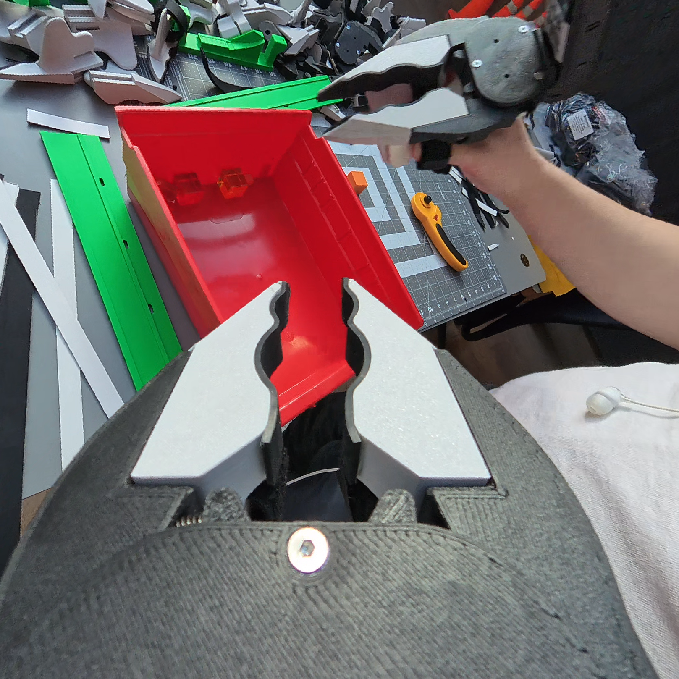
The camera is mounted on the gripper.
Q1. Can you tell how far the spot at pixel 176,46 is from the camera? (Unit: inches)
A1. 15

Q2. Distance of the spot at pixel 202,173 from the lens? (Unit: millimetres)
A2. 357

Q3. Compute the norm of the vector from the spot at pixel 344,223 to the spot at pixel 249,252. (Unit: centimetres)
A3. 12

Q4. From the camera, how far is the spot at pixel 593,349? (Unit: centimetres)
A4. 297

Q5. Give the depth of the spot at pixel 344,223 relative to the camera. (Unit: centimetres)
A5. 40

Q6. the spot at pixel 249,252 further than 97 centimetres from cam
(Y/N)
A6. N

